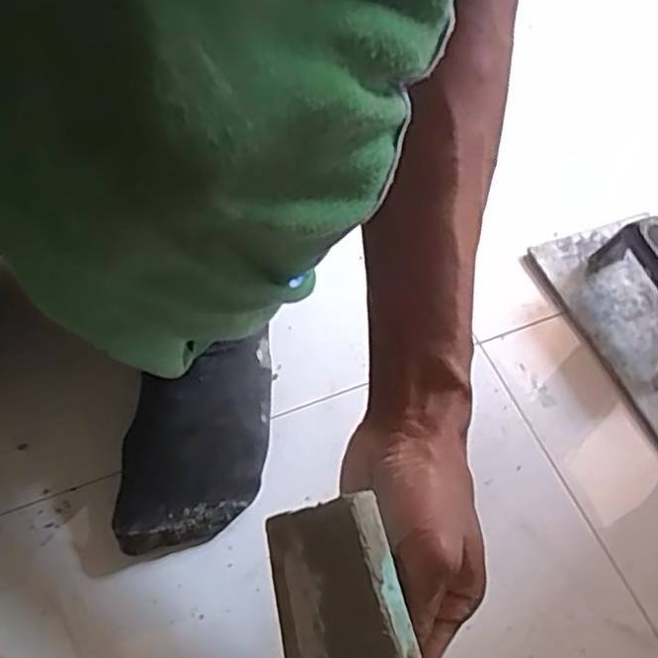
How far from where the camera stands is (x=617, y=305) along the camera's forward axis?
1.925ft

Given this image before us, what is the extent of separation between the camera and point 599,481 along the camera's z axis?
0.496 meters

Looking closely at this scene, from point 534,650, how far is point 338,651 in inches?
7.69

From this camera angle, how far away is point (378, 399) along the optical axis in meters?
0.368

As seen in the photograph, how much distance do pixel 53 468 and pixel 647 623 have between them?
44.7 cm

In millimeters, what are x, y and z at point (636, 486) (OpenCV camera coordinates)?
(230, 124, 495)

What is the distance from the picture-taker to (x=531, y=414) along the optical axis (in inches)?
20.78

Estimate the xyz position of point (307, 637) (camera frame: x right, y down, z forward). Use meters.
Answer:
(-0.010, 0.158, 0.308)

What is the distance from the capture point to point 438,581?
0.296m

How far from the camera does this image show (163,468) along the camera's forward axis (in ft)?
1.497

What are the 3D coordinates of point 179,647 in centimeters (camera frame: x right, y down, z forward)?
(-10.2, 22.0, 40.9)

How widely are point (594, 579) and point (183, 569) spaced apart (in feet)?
0.963

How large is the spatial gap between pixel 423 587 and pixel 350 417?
232 millimetres

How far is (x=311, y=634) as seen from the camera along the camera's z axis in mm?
306

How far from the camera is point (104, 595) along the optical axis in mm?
428

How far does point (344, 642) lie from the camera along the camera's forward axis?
295 millimetres

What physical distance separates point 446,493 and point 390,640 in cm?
7.8

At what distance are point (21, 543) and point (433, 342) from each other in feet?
1.084
